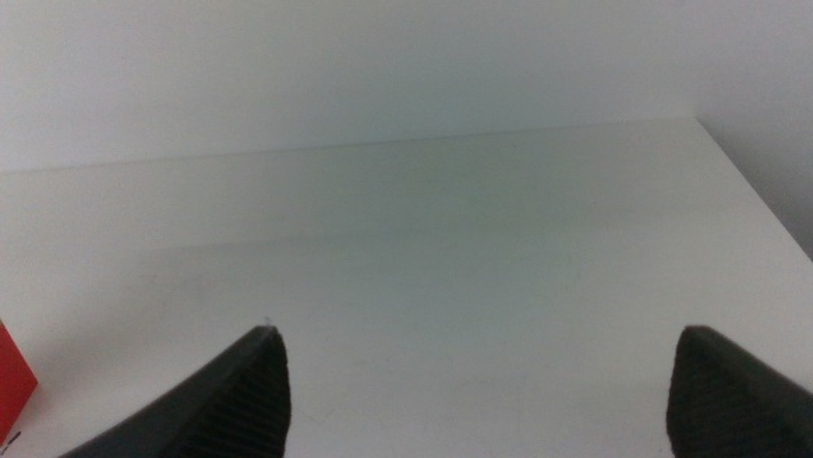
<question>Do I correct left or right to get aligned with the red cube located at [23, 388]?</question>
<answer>Should be left.</answer>
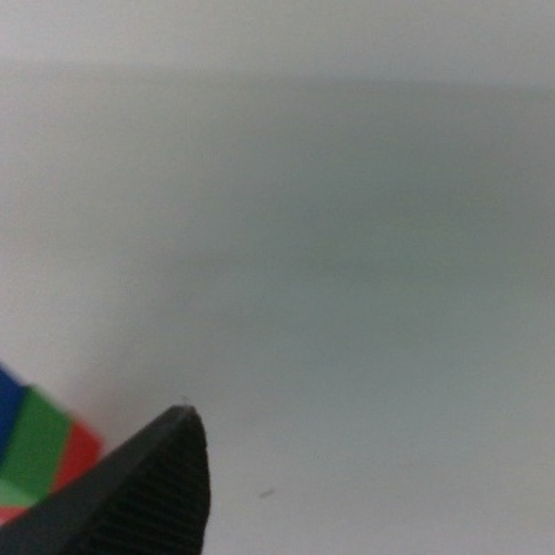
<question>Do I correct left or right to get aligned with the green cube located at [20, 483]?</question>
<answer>Should be left.</answer>
